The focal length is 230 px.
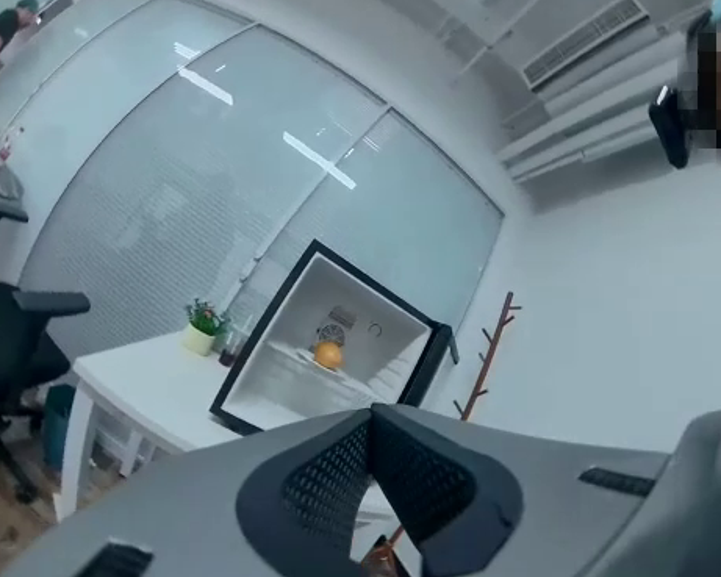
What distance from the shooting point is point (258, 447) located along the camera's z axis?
0.207 ft

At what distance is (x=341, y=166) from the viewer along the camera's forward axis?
1.098m

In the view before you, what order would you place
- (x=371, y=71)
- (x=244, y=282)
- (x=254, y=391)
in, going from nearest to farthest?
1. (x=254, y=391)
2. (x=244, y=282)
3. (x=371, y=71)

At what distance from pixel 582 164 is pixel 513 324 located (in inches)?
58.00

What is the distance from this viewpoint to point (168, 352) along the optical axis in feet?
1.955

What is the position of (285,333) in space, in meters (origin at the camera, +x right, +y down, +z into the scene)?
(-0.228, 0.137, 0.696)

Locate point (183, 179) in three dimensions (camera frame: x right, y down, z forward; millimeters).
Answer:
(-788, -479, 863)

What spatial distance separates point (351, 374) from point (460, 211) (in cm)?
113.0

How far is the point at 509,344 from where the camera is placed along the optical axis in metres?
1.166

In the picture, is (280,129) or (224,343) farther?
(280,129)

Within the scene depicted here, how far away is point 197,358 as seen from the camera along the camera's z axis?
702 mm

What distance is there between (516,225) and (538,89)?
36.75 inches

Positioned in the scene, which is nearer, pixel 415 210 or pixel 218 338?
pixel 218 338

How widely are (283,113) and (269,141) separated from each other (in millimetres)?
196

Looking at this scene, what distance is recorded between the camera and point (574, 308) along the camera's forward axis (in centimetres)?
92.6

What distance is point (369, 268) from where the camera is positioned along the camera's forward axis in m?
1.106

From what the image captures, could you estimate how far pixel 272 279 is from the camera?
3.175ft

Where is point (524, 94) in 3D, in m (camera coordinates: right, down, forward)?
(1.551, -1.885, 1.570)

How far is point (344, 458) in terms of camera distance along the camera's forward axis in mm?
74

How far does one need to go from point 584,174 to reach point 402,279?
1.680m

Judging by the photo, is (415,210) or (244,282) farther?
(415,210)

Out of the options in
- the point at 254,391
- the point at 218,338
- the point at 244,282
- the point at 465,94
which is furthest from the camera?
the point at 465,94

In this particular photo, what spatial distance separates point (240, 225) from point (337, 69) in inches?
44.98
